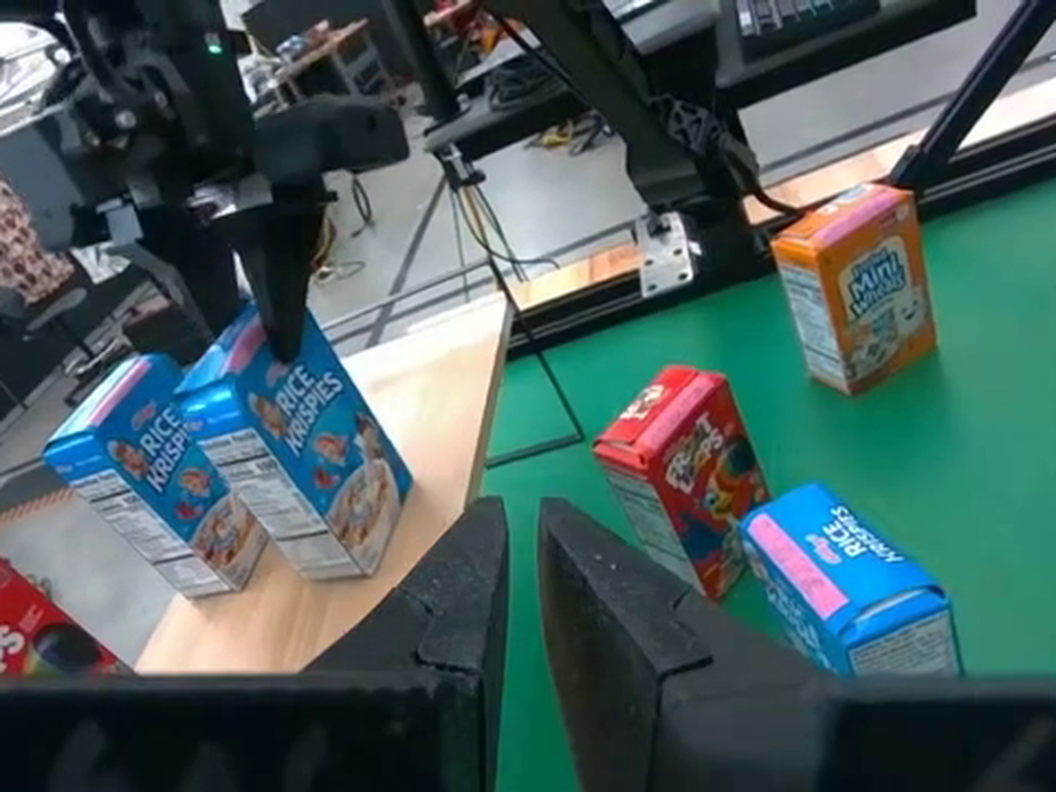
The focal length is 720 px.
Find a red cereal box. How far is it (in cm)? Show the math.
Position in the image: (674, 452)
Edges: (627, 516), (752, 451)
Apparent span = sqrt((752 - 627)^2 + (516 - 451)^2) = 141 px
True span: about 8.0 cm
Depth = focal length * true span / apparent span = 720 * 8.0 / 141 = 40.9 cm
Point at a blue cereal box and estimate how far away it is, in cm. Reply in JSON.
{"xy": [126, 454], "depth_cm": 35.6}
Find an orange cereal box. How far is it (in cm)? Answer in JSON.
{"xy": [850, 254], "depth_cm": 44.2}
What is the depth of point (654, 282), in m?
0.701
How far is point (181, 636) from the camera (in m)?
0.392
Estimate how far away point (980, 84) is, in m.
0.543
